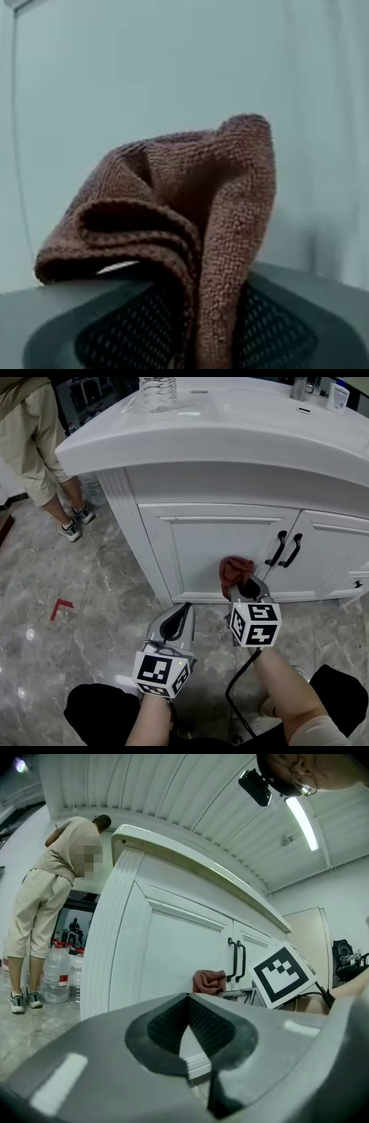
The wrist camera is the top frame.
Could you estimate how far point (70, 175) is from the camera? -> 157 millimeters
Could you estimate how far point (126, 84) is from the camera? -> 127 millimeters
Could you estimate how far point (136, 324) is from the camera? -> 80 millimeters
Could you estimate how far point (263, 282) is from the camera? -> 85 millimeters
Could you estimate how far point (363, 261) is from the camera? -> 92 millimeters
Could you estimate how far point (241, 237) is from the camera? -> 85 millimeters
